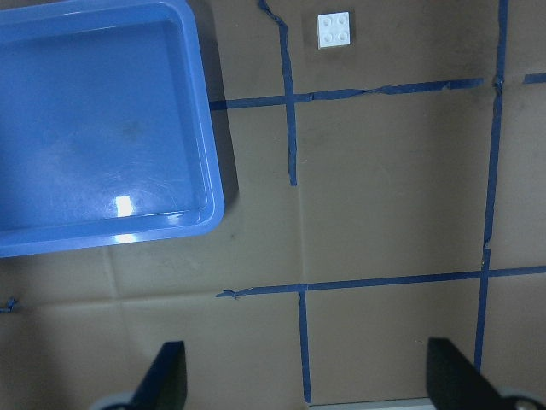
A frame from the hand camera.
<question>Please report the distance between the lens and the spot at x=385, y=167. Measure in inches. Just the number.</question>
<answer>18.7</answer>
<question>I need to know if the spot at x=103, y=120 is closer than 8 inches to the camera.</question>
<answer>Nope.</answer>
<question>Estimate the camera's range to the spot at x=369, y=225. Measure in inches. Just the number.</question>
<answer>19.4</answer>
